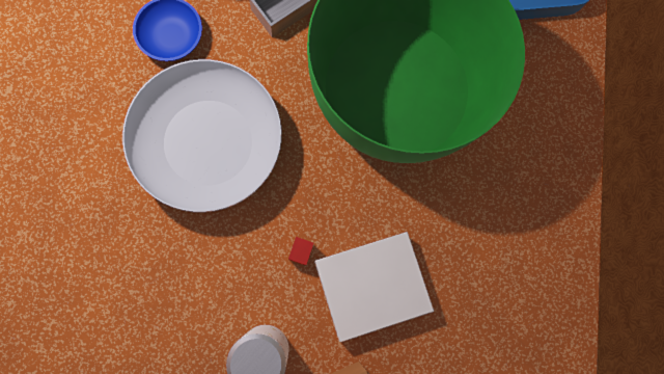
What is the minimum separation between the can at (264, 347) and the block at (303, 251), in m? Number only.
0.075

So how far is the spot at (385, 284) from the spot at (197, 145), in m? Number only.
0.270

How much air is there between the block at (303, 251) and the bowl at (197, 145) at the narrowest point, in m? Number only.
0.068

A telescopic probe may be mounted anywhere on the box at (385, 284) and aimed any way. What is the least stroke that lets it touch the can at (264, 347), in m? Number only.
0.055

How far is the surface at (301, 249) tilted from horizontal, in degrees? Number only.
0

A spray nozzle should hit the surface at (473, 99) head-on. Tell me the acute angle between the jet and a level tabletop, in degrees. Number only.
21

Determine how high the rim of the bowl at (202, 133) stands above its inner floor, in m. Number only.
0.038

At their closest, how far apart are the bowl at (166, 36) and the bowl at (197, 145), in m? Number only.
0.018

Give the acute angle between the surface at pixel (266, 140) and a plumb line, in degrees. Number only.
57

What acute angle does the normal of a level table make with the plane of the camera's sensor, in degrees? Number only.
79

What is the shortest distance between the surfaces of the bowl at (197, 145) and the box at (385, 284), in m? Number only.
0.102

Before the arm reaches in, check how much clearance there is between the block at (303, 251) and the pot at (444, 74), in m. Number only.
0.115

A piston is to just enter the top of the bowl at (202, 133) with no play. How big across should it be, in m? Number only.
0.171

